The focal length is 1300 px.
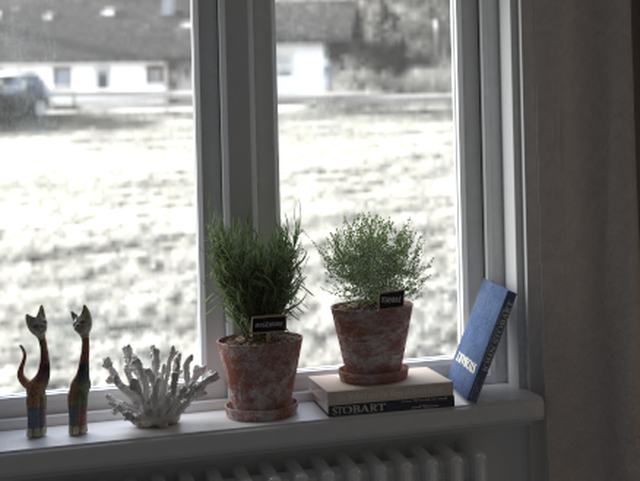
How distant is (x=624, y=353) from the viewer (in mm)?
2432

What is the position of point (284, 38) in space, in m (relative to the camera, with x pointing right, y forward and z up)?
(-0.07, 2.52, 0.39)

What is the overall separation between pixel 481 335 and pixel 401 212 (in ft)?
0.98

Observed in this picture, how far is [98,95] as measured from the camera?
2.46 meters

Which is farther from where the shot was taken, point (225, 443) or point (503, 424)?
point (503, 424)

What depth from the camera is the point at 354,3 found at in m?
2.54

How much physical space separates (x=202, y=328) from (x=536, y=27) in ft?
2.79

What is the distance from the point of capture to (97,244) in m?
2.48

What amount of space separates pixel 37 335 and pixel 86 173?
0.31m

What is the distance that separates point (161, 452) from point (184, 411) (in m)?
0.09

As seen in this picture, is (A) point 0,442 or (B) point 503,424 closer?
(A) point 0,442

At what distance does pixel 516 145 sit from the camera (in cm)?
250

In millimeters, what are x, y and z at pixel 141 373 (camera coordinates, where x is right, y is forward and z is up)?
(-308, 2358, -229)

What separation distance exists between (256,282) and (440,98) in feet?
1.81

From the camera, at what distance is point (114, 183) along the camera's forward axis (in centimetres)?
248

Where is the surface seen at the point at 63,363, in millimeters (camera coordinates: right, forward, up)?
(-464, 2489, -221)

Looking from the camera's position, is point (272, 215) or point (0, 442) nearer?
point (0, 442)

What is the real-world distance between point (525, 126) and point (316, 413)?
67cm

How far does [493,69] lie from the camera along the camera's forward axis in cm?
255

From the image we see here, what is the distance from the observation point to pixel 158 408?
238 cm

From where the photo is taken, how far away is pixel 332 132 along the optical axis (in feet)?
8.37
